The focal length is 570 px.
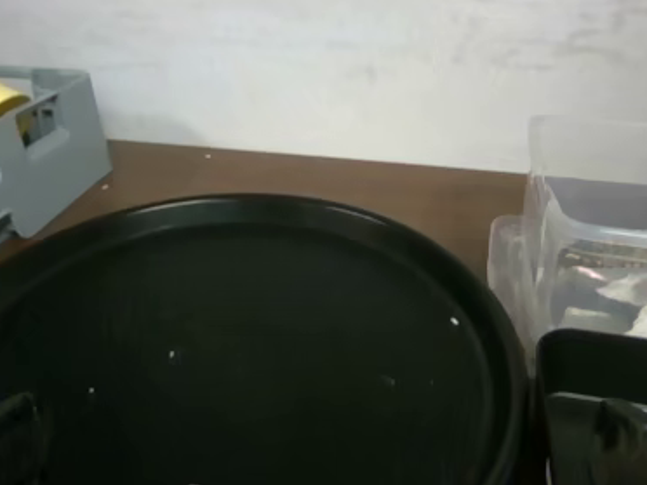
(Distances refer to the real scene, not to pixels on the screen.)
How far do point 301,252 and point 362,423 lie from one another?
6.91 inches

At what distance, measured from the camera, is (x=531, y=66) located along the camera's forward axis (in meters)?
0.554

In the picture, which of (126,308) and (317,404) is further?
(126,308)

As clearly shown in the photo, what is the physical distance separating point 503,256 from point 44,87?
1.564 ft

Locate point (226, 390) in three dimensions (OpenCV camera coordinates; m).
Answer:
(-0.056, 0.085, 0.331)

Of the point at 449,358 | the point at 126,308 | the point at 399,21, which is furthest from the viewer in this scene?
the point at 399,21

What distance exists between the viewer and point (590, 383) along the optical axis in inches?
12.84

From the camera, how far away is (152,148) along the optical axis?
0.659 meters

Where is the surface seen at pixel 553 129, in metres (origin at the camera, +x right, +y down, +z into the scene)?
(0.180, -0.089, 0.439)

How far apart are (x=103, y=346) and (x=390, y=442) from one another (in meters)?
0.189

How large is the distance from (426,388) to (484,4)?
0.382 meters

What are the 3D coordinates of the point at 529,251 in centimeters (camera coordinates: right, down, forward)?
(12.8, 0.5, 35.3)

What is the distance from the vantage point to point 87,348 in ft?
1.177

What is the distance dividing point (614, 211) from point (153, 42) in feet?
1.615

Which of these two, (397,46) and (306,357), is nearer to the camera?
(306,357)

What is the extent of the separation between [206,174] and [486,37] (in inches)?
12.47

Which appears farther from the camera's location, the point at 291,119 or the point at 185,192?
the point at 291,119

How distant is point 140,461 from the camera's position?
28.9 cm

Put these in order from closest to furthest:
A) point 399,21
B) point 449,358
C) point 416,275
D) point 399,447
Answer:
point 399,447, point 449,358, point 416,275, point 399,21

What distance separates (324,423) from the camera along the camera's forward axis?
31.0 centimetres

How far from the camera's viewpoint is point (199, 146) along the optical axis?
661 millimetres

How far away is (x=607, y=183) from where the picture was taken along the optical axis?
1.502 feet

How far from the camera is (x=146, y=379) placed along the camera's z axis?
1.106 feet
